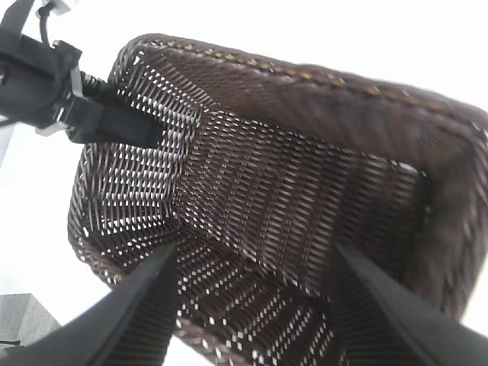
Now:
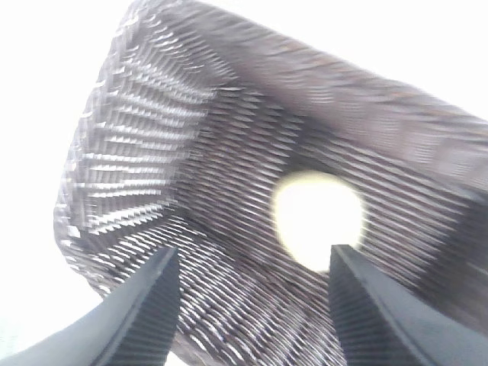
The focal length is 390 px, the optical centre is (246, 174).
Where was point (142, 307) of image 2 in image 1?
on the gripper
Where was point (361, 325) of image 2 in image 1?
on the gripper
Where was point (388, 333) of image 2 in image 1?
on the gripper
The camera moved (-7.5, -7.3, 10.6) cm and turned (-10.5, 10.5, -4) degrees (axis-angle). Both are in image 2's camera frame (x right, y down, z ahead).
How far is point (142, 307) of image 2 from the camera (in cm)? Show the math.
Match in image 1: it moves with the camera, so can't triangulate
Depth by eye: about 9.1 cm
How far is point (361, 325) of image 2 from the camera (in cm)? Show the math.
Match in image 1: it moves with the camera, so can't triangulate
Depth by eye: about 9.1 cm
